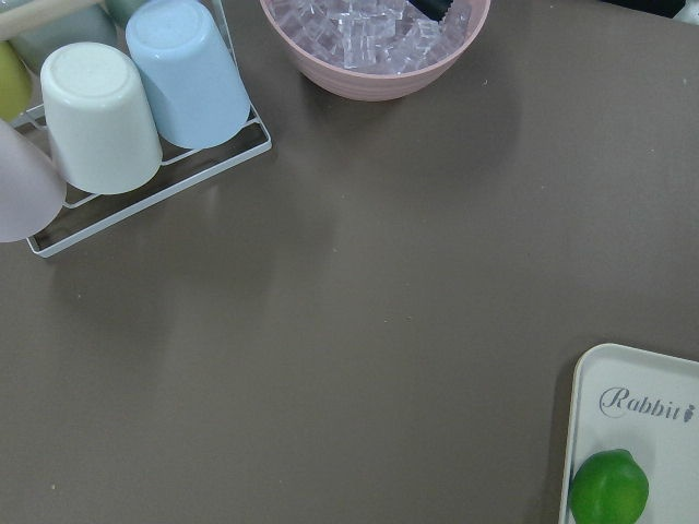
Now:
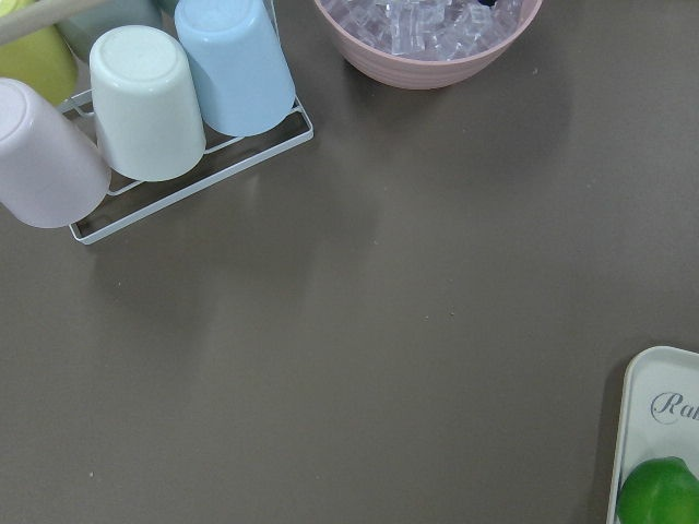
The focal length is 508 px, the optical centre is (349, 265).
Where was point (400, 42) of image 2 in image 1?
[352, 55]
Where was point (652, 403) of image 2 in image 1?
[600, 398]
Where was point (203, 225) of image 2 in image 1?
[163, 236]
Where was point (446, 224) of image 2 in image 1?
[402, 230]
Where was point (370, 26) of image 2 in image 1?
[324, 40]
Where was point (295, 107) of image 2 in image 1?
[251, 119]
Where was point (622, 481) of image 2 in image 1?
[573, 474]
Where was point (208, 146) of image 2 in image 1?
[164, 158]
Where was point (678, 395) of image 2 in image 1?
[625, 390]
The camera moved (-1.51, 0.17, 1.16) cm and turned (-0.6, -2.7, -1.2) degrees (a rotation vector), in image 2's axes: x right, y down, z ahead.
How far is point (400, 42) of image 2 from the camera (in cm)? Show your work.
Match in image 1: (352, 55)
Lens distortion: small
Without the rotation = (352, 55) rotated by (0.6, 2.7, 1.2) degrees = (381, 49)
Shift in x = 381 - 400 = -19 px
Pixels from centre = 381 - 349 = 32 px
Depth = (focal length * move right - pixels from centre * move ahead) / shift = (508 * (-1.51) - 32 * 1.16) / (-19) = (-767.08 - 37.12) / (-19) = -804.2 / (-19) = 42.3 cm
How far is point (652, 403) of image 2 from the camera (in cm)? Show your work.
Match in image 1: (600, 398)
Lens distortion: small
Without the rotation = (600, 398) rotated by (0.6, 2.7, 1.2) degrees = (627, 401)
Shift in x = 627 - 652 = -25 px
Pixels from centre = 627 - 349 = 278 px
Depth = (focal length * move right - pixels from centre * move ahead) / shift = (508 * (-1.51) - 278 * 1.16) / (-25) = (-767.08 - 322.48) / (-25) = -1089.56 / (-25) = 43.6 cm
